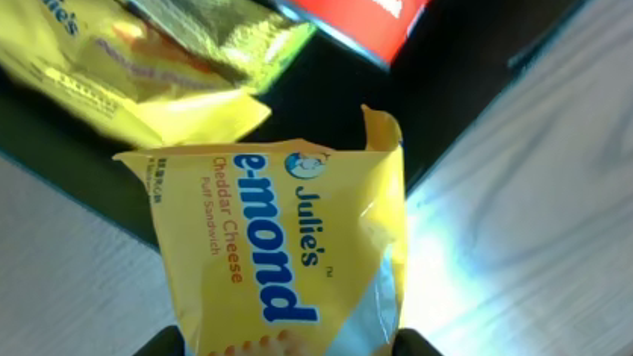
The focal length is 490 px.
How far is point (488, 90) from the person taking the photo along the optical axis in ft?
0.53

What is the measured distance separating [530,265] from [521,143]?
0.08 metres

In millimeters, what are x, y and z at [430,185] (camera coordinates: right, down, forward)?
(59, 4, 260)

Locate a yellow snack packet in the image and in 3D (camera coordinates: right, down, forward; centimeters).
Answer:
(103,43), at (-7.0, -4.4, 15.7)

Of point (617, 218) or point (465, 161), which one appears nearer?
point (465, 161)

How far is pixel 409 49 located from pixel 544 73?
3.06 inches

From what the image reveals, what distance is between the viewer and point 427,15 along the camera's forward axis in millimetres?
218

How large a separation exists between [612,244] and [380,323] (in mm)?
279

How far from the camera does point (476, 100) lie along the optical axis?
0.16m

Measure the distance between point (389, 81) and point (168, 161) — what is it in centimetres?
16.0

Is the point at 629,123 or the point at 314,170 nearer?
the point at 314,170

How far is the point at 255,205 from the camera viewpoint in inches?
3.21

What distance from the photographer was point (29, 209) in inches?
8.43

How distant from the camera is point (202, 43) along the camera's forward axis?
0.17 m

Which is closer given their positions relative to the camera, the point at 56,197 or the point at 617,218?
the point at 56,197

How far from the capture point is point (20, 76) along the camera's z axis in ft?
0.51

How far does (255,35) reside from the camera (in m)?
0.17

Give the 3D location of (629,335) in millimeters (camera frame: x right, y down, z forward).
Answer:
(210, 106, 341)
